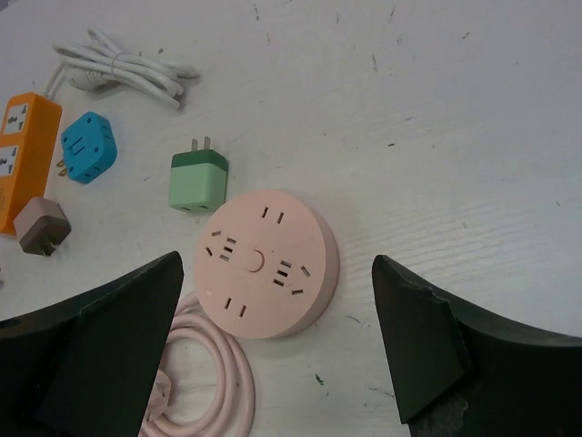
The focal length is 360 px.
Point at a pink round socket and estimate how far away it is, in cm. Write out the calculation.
Pixel: (267, 257)
Edge pixels: (266, 190), (266, 338)
Size in pixels = 338 - 190 = 148 px
Actual size: about 9.7 cm
Depth = focal length * actual size / size in pixels = 360 * 9.7 / 148 = 23.6 cm
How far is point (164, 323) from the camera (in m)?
0.130
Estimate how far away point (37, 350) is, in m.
0.066
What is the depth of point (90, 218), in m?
0.351
